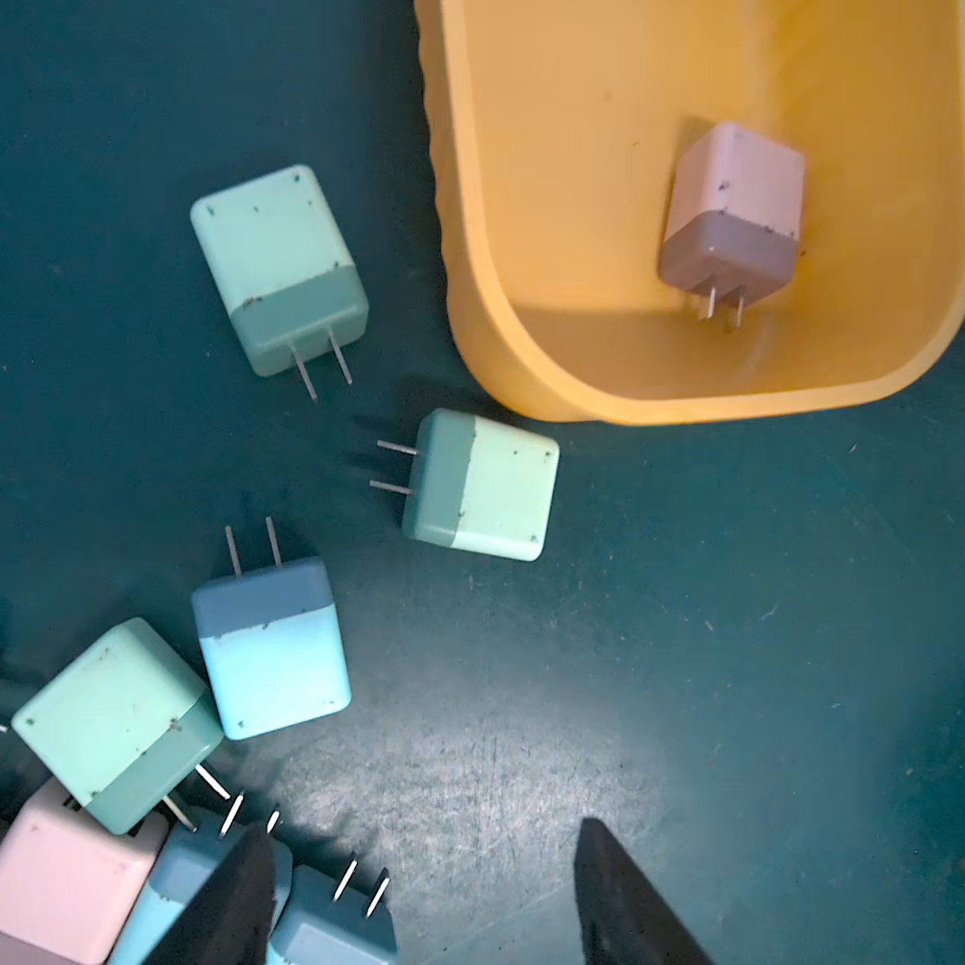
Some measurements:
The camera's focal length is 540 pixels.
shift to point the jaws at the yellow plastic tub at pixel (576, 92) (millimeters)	right 56 and up 128
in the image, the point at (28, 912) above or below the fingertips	below
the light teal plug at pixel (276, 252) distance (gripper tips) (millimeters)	146
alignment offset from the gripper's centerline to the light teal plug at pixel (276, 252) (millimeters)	left 45 and up 80
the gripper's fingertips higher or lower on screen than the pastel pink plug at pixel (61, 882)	higher
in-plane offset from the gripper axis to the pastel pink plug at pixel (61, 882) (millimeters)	left 106 and down 73
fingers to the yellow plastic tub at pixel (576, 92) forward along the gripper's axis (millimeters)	183
